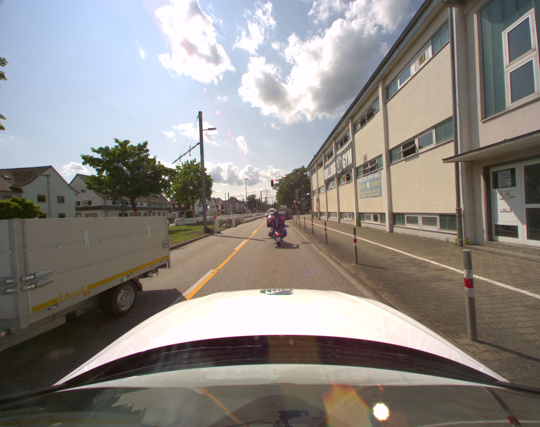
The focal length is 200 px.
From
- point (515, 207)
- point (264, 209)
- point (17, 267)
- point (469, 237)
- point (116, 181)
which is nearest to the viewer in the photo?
point (17, 267)

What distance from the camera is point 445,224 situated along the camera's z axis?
7265 millimetres

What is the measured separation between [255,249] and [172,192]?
1296 inches

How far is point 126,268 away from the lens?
128 inches

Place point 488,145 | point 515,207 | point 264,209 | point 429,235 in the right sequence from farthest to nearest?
point 264,209 → point 429,235 → point 488,145 → point 515,207

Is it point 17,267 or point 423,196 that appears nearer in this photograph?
point 17,267

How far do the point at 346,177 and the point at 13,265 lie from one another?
16754 mm

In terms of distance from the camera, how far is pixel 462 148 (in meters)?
6.24

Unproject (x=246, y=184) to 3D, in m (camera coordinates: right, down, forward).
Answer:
(-5.78, -5.82, 42.92)

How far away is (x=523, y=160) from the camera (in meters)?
4.92

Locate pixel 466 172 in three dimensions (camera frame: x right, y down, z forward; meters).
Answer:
(5.90, -1.19, 6.20)

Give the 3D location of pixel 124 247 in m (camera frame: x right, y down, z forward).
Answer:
(-2.34, 0.55, 3.17)

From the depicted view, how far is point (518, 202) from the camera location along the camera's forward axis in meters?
5.77

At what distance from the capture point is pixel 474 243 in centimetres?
619

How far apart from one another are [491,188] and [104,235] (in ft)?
29.8

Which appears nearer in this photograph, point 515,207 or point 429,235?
point 515,207

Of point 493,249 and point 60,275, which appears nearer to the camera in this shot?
point 60,275

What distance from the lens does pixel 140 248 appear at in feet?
11.8

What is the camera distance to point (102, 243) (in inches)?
108

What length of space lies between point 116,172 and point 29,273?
2330cm

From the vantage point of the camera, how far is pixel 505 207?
543 cm

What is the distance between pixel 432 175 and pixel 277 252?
657 centimetres

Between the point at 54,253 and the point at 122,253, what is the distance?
2.61ft
